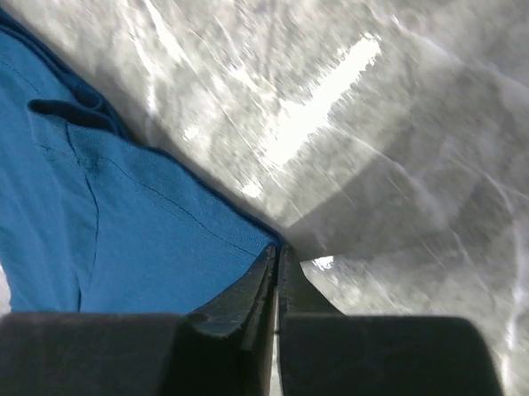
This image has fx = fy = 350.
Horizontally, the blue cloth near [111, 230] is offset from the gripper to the left.
